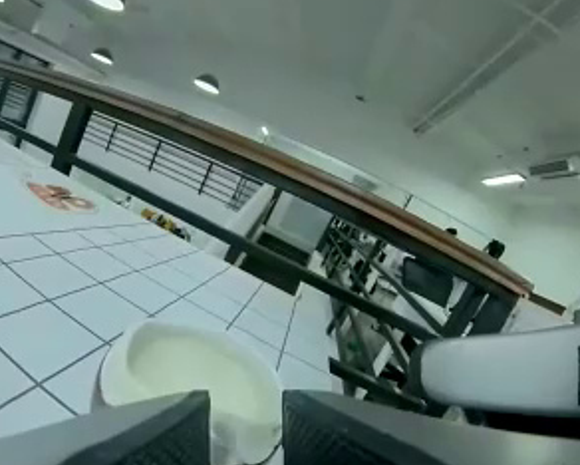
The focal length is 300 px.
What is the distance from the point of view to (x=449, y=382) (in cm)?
9.0

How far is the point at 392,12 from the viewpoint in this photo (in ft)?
9.921

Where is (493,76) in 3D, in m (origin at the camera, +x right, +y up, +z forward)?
(2.422, 1.813, 3.066)

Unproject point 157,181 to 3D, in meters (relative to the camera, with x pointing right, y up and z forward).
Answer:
(-2.528, 1.012, 5.392)

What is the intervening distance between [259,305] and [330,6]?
13.503 ft

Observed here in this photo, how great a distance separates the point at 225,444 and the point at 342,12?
14.220 feet

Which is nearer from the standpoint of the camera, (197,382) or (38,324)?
(197,382)

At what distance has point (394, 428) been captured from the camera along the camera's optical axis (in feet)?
0.211

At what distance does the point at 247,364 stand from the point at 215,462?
6.9 cm

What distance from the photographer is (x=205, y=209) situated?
5430 mm

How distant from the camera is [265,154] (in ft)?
2.233

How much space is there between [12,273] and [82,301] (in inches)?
2.76

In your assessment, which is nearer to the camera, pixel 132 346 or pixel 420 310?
pixel 132 346

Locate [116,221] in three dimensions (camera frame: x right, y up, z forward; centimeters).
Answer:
(-28.9, 2.1, 44.9)

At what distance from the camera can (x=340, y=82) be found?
4713 millimetres

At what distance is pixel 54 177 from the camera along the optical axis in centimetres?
49.6

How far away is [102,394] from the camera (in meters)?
0.099

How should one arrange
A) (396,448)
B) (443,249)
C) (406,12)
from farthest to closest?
(406,12) → (443,249) → (396,448)

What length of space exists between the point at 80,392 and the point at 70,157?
84.5cm

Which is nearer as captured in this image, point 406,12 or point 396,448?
point 396,448

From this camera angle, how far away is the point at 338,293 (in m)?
0.695

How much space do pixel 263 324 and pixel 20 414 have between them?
28.6cm

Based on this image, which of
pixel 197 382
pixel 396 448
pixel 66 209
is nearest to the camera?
pixel 396 448
